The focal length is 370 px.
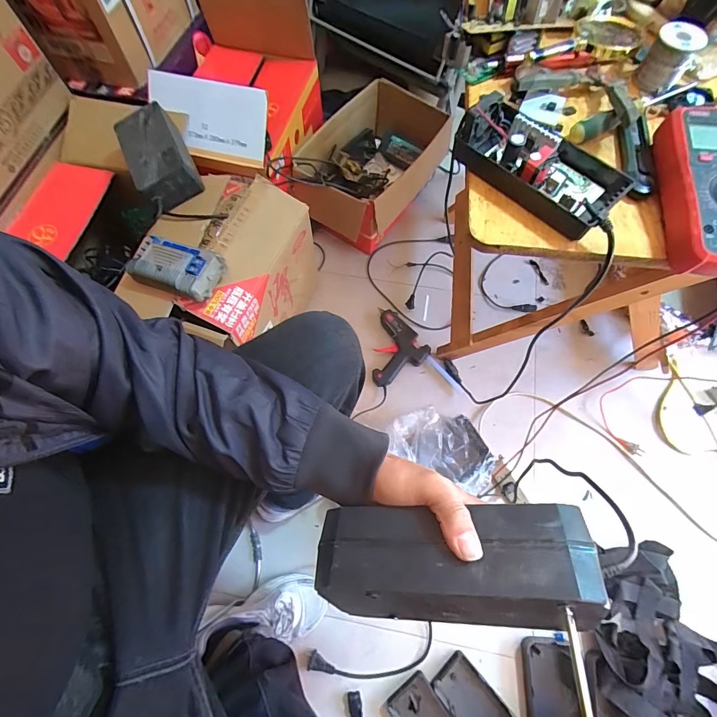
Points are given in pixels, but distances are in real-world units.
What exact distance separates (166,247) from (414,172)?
62.0 centimetres

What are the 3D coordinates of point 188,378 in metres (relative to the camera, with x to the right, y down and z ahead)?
(-0.149, 0.017, 0.327)

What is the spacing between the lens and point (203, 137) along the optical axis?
2.574 ft

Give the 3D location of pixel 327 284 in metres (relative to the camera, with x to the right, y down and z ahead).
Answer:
(-0.084, -0.200, 1.000)

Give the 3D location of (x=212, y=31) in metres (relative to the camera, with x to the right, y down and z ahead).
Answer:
(-0.343, -0.770, 0.876)

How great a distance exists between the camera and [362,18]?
0.916 m

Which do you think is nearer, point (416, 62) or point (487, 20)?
point (487, 20)

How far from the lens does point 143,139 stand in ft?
2.253

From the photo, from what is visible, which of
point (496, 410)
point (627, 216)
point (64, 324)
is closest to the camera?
point (64, 324)

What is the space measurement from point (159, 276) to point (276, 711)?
0.642 meters

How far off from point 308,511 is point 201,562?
1.493 ft

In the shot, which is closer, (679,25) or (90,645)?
(90,645)

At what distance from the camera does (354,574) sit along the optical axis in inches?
11.59

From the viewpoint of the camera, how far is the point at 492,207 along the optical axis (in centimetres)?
41.9

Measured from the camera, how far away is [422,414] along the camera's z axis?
2.620 ft

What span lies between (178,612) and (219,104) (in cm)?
84.3

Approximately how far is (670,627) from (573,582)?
2.335 feet

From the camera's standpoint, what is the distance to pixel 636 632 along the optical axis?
0.707 metres

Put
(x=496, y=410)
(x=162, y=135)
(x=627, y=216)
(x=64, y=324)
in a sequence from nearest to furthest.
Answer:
1. (x=64, y=324)
2. (x=627, y=216)
3. (x=162, y=135)
4. (x=496, y=410)

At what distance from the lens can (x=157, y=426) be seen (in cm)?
31.4

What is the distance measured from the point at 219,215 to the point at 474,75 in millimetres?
476

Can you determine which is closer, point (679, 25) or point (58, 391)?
point (58, 391)

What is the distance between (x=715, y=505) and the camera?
0.817 m
